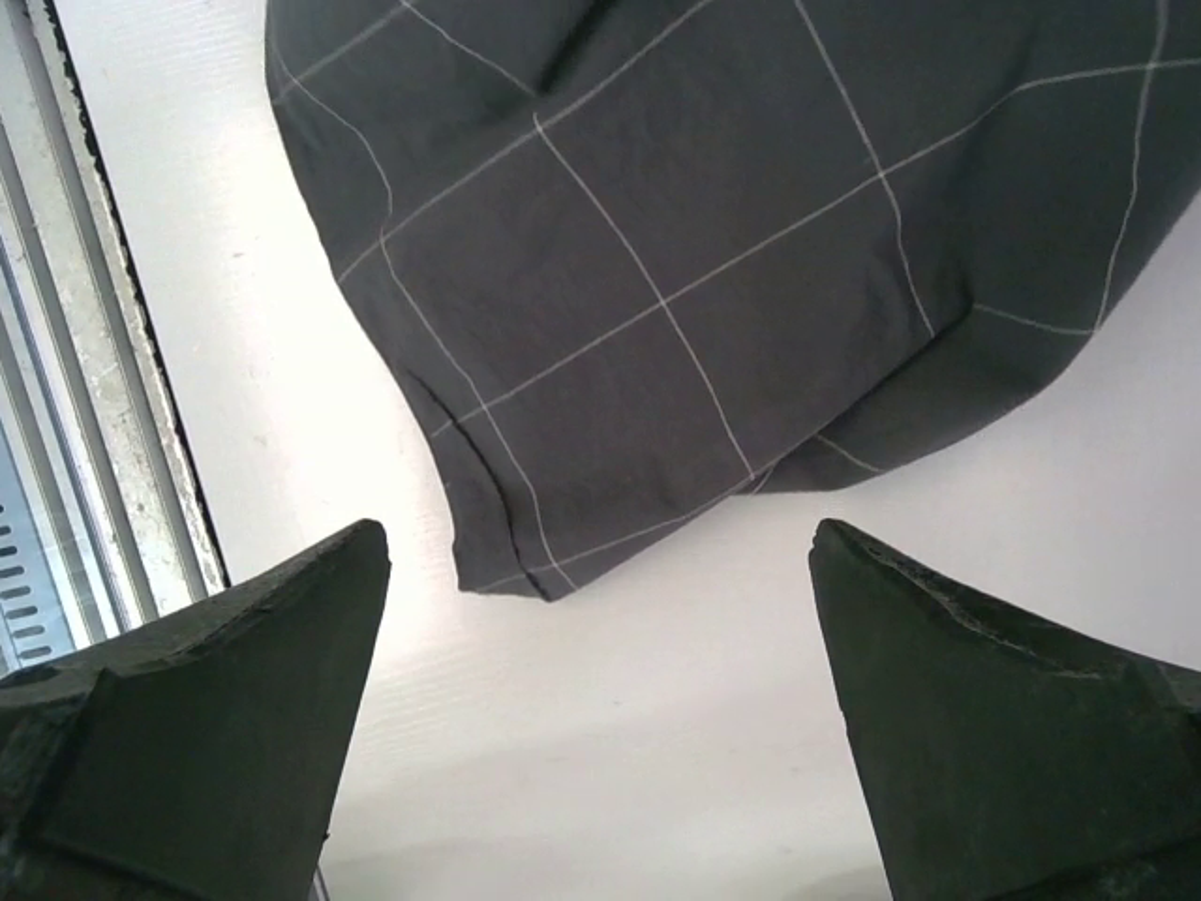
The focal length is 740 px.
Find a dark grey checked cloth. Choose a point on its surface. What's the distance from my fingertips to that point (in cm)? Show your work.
Where the fingertips would meet: pixel (597, 533), depth ≈ 14.9 cm
Dark grey checked cloth: pixel (672, 254), depth ≈ 32.9 cm
Ahead = object depth - fingertip depth = 32.9 - 14.9 = 18.0 cm
Right of the fingertips ≈ 3.2 cm
Down from the fingertips ≈ -10.5 cm
Total distance = √(ahead² + right² + down²) = √(18.0² + 3.2² + (-10.5)²) = 21.1 cm
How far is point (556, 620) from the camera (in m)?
0.378
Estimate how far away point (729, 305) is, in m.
0.331
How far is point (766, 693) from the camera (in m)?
0.379
